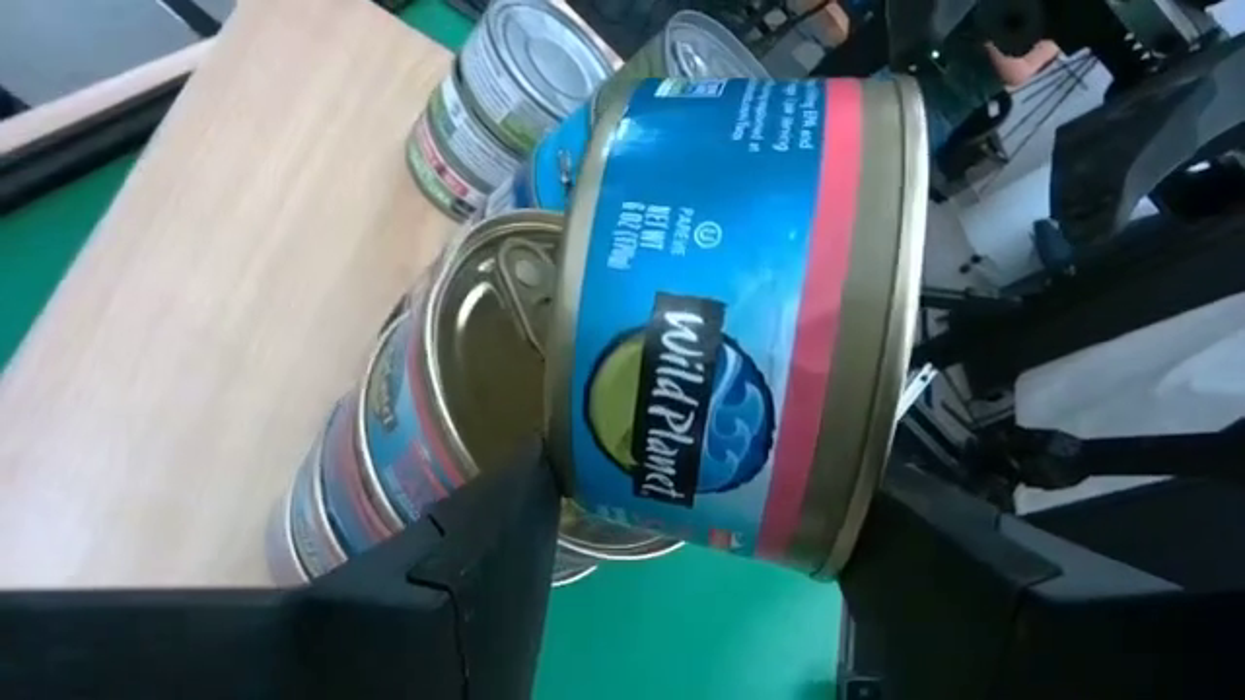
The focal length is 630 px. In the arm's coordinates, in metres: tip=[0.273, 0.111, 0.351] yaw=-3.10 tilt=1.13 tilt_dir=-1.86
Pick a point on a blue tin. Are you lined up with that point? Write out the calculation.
Blue tin: at (730, 319)
Spot straight below the gripper: (573, 539)
Offset right in the picture ≈ -0.020 m (measured in the arm's xy plane; from this camera angle, the point appears right of the landing spot)
Offset up in the picture ≈ -0.001 m
Picture right, in the arm's axes = (cos(yaw), sin(yaw)) = (cos(-3.10), sin(-3.10)) = (-0.999, -0.042)
Picture up, in the arm's axes = (-sin(yaw), cos(yaw)) = (0.042, -0.999)
Move = offset right × picture right + offset up × picture up = -0.020 × (-0.999, -0.042) + (-0.001) × (0.042, -0.999) = (0.020, 0.002) m
Target = tip + move = (0.273, 0.111) + (0.020, 0.002) = (0.293, 0.113) m
Distance to move = √(0.020² + 0.002²) = 0.02010 m
Lined up (within 0.02 m)? 0.02010 ≥ 0.02, so no
